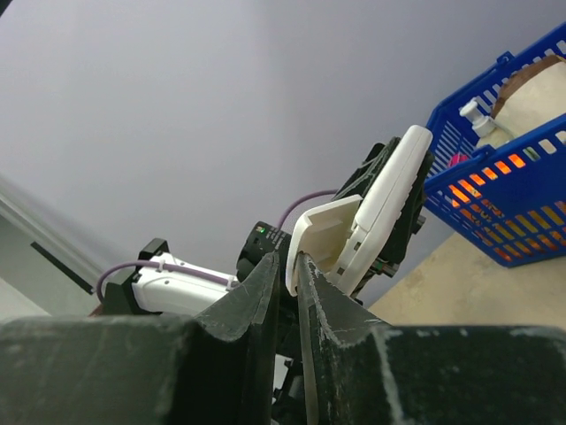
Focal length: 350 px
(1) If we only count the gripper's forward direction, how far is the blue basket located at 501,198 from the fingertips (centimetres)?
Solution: Looks like 21.5 centimetres.
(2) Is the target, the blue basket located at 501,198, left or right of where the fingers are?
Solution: That's right.
